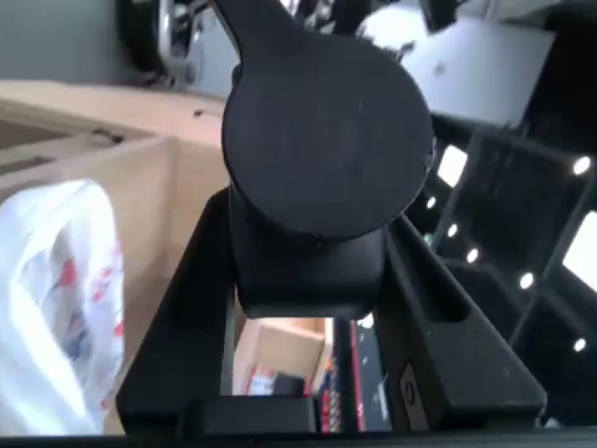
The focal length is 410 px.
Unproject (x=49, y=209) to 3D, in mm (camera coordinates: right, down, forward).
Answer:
(-236, -14, 364)

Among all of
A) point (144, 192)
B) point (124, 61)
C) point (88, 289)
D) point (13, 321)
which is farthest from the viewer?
point (124, 61)

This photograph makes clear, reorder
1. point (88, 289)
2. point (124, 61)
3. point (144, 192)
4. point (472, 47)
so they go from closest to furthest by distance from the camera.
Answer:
point (88, 289) < point (144, 192) < point (124, 61) < point (472, 47)

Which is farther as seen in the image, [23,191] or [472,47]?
[472,47]

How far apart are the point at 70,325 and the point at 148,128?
1.711ft

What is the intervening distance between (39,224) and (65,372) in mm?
171

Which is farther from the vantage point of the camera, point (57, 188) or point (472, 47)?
point (472, 47)

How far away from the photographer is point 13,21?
118.8cm

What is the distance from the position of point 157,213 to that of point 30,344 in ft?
1.612

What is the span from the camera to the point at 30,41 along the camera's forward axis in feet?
4.206

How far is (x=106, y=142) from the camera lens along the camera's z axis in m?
0.677

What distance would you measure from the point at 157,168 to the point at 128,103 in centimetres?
65.7

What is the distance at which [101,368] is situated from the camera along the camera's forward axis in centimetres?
55.3

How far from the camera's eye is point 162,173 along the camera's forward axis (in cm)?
81.2

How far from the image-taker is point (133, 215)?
27.99 inches

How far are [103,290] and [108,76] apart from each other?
165.4 cm

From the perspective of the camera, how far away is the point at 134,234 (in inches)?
29.13

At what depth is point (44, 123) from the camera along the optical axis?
2.775 feet

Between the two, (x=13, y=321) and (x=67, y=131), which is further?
(x=67, y=131)

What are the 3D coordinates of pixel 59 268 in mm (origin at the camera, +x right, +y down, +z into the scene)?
(-297, 55, 479)

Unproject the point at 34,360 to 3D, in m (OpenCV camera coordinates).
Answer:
(-0.254, 0.131, 0.369)

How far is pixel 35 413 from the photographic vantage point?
0.398 metres

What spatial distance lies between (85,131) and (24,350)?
615mm
